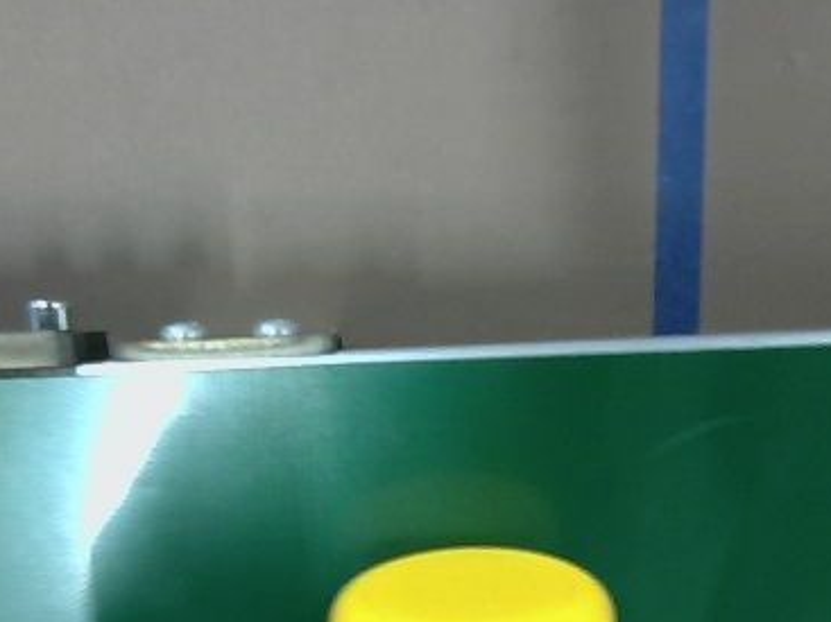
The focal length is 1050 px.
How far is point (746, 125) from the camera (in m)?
0.222
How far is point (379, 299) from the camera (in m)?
0.228
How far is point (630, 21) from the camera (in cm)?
21.8
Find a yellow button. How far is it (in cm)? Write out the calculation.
Location: (463, 616)
Edge pixels: (329, 618), (614, 618)
Size in the image = 614 - 329 = 285 px
True size ≈ 4.3 cm
Depth = focal length · true size / size in the image = 1050 · 4.3 / 285 = 15.8 cm
